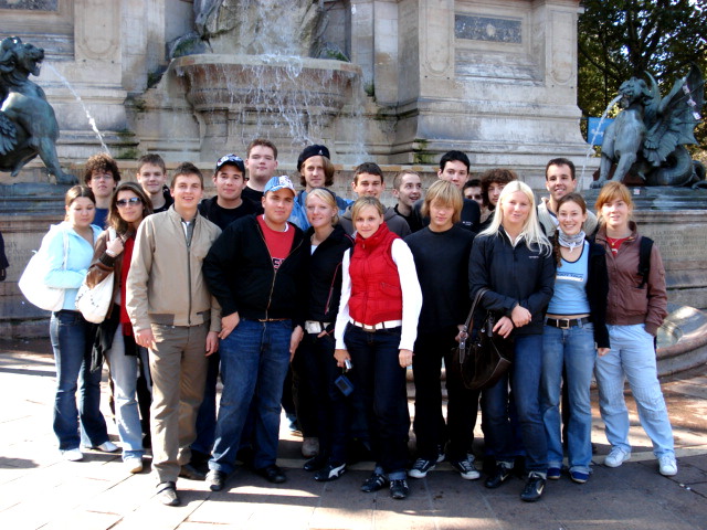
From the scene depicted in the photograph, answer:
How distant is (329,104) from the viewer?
45.1ft

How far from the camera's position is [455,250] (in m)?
4.55

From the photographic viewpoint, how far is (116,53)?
1280 centimetres

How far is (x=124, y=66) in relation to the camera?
13.2 m

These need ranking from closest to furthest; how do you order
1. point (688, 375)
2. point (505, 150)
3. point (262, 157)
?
point (262, 157) → point (688, 375) → point (505, 150)

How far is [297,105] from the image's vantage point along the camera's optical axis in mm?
13562

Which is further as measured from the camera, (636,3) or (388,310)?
(636,3)

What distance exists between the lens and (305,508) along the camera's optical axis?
401cm

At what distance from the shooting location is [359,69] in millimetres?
13641

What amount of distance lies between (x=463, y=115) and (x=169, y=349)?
36.7 feet

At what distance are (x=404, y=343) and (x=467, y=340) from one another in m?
0.40

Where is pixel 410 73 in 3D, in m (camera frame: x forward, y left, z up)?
(14.41, -1.16, 3.92)

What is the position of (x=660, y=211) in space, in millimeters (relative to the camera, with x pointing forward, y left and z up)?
(11102, -4832, 845)

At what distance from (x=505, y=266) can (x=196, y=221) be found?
76.7 inches

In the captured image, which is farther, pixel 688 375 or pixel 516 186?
pixel 688 375

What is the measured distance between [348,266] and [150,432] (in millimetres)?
1728

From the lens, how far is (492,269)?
14.3 feet

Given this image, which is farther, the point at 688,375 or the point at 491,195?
the point at 688,375

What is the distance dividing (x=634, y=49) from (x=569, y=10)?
32.4 feet

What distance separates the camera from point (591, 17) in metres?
23.3

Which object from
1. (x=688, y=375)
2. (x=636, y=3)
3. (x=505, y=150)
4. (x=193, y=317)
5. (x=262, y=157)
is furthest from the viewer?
(x=636, y=3)

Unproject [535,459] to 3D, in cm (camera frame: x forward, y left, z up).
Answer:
(429, -111, -119)

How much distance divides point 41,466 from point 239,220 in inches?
80.5
